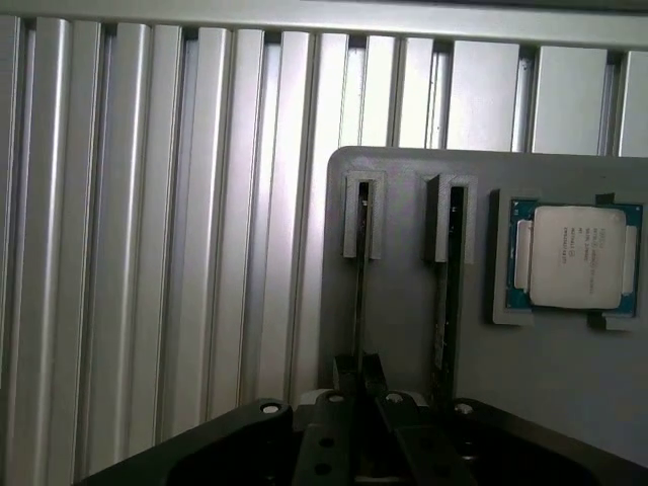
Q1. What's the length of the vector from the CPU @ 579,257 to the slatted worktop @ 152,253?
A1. 0.191 m

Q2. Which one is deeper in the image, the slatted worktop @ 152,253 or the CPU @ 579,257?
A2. the slatted worktop

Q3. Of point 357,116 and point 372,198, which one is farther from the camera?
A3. point 357,116

